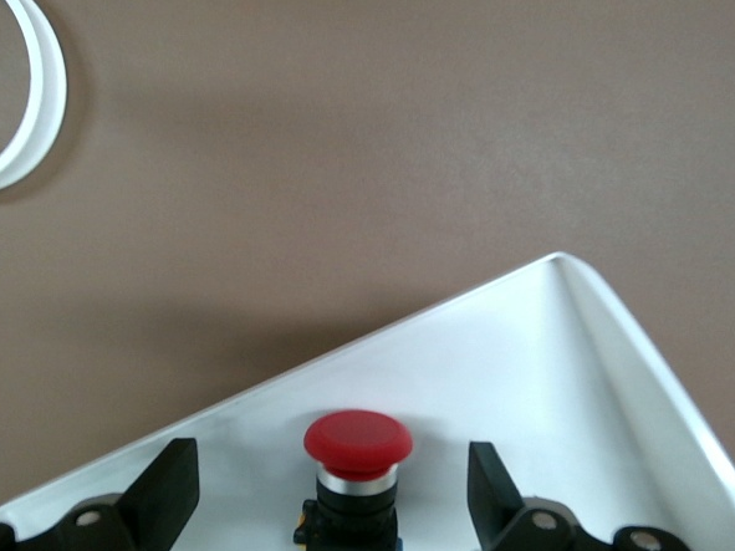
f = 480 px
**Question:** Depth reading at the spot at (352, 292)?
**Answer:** 33.9cm

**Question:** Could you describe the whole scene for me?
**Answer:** A mushroom-shaped red push button with a metal collar and black body sits between two black gripper fingers, over a smooth white tray-like container with a rounded corner. The container rests on a plain brown surface, and part of a white ring shows at the upper left.

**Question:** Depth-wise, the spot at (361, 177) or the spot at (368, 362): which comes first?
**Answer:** The spot at (368, 362)

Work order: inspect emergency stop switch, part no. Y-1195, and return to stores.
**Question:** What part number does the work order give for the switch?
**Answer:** Y-1195

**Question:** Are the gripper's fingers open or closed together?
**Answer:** The gripper's fingers are open, with a wide gap between them.

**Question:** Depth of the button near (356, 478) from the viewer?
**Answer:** 16.5cm

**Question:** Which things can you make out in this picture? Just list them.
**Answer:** Push button, white tray, black gripper fingers, part of a white ring, brown surface

